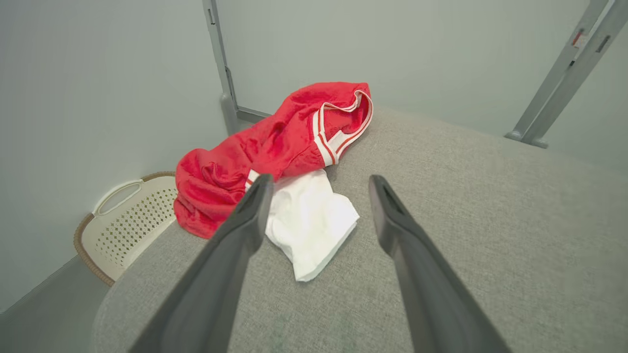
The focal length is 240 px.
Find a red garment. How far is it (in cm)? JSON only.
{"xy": [297, 141], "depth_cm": 26.0}
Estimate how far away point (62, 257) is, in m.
0.51
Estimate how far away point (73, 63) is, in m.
0.41
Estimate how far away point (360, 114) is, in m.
0.37
